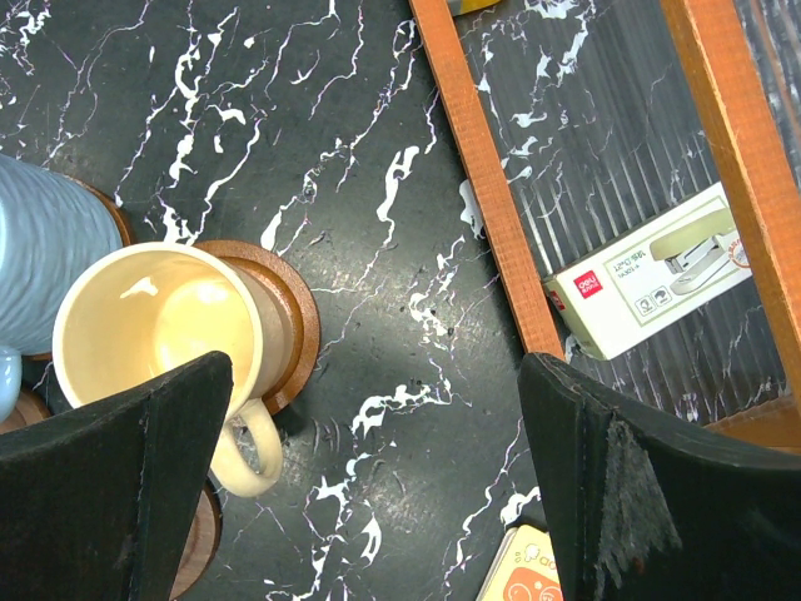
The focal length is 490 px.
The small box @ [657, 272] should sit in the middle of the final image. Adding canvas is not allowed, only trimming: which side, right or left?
Left.
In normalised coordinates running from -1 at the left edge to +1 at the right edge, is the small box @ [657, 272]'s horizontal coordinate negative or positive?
Positive.
